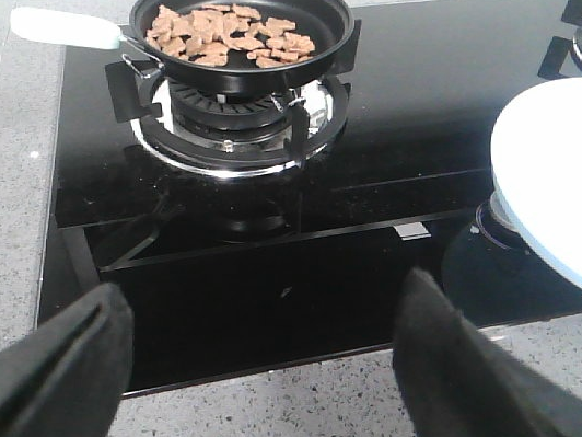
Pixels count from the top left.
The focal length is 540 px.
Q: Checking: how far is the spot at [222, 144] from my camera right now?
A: I'd say 41.1 centimetres.
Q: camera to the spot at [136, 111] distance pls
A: 41.8 centimetres, roughly.
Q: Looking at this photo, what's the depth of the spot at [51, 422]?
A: I'd estimate 7.9 centimetres.
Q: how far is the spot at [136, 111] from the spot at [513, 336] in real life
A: roughly 31.0 centimetres
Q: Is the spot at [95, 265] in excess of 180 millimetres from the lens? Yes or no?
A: yes
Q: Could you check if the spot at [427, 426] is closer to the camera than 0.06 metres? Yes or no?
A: no
